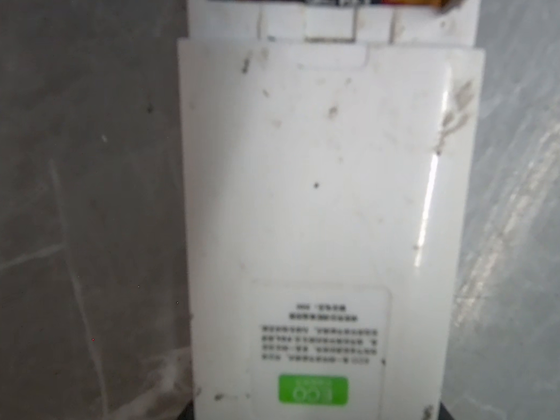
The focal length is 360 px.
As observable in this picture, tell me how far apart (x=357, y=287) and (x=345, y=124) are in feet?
0.097

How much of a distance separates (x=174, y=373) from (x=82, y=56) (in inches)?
3.12

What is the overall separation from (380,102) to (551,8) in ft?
0.142

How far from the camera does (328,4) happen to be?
2.55 inches

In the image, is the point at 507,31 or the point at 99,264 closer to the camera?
the point at 507,31

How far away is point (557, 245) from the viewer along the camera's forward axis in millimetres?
78

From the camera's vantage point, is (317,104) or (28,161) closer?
(317,104)

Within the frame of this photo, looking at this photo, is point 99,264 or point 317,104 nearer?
point 317,104

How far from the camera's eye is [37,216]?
0.099 meters

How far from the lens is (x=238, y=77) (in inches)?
2.62

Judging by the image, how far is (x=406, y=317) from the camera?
0.231 feet

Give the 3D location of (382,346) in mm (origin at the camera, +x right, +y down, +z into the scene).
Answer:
(21, 26, 72)

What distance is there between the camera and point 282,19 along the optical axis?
6.5 centimetres

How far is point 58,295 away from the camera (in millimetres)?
104

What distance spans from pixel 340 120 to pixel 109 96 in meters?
0.057

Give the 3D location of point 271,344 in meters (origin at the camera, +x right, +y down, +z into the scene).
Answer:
(-0.001, 0.026, 0.075)

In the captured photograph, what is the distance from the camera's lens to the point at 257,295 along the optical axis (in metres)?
0.074

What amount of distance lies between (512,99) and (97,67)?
94mm

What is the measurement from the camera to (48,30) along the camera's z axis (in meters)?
0.088

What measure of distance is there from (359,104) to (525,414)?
0.089m

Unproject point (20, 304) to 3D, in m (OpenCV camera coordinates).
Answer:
(-0.071, 0.025, 0.106)
